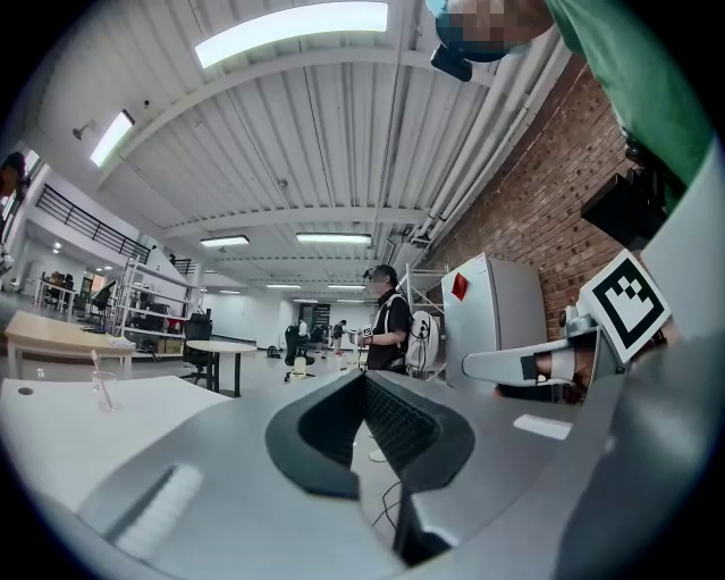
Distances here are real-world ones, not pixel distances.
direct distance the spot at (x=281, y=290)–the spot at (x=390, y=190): 4.0 m
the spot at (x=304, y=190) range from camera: 2.0 m
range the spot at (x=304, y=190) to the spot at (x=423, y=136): 1.6 m
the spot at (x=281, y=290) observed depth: 4.7 m
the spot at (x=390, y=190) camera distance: 2.1 m
